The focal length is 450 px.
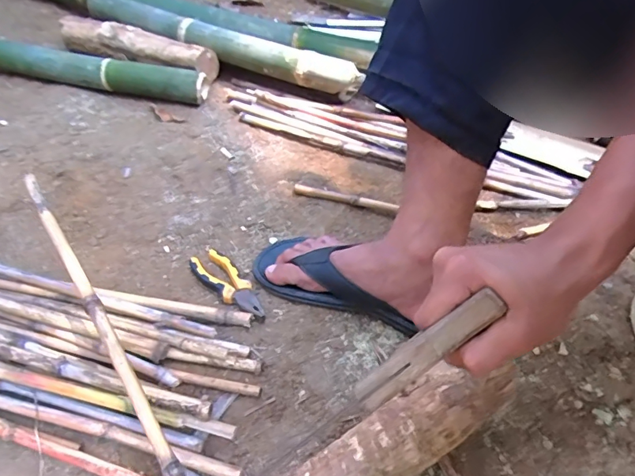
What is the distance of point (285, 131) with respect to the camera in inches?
33.92

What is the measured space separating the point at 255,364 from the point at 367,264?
168 mm

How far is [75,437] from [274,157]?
53.9 centimetres

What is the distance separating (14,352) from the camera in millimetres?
476

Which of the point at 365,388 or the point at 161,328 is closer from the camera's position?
the point at 365,388

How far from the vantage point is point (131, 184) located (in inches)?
29.05

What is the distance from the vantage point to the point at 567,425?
20.46 inches

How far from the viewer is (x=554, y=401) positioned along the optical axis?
0.536 m

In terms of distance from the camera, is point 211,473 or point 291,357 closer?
point 211,473

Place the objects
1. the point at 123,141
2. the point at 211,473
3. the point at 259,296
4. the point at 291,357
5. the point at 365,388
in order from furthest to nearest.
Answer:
the point at 123,141 → the point at 259,296 → the point at 291,357 → the point at 211,473 → the point at 365,388

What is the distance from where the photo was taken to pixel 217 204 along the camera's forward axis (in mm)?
733

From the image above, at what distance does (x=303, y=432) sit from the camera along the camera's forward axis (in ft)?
1.543

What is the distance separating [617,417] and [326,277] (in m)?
0.350

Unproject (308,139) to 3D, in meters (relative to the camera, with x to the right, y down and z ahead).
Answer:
(-0.018, -0.184, 0.844)

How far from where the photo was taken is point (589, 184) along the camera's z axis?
0.347 metres

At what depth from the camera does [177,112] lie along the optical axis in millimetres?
871

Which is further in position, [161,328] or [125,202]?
[125,202]

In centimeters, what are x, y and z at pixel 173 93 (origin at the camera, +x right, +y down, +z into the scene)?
(-28.3, -28.4, 86.9)

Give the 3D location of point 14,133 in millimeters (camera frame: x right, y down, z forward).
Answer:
(-554, -192, 789)

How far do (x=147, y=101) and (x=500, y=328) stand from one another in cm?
82.6

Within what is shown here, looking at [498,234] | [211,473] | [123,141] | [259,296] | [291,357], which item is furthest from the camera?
[123,141]

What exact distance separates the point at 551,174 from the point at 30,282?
823mm

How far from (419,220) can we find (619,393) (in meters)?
0.301
